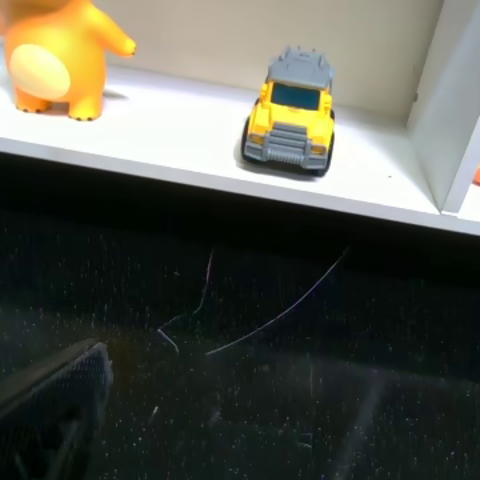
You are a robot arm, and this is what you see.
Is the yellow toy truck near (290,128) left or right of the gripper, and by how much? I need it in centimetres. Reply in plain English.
The left/right gap between the gripper fingers and the yellow toy truck near (290,128) measures 1.5 centimetres left.
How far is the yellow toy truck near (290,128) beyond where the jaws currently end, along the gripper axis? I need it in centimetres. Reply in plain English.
The forward offset of the yellow toy truck near (290,128) from the gripper's fingertips along the approach axis is 21.4 centimetres.
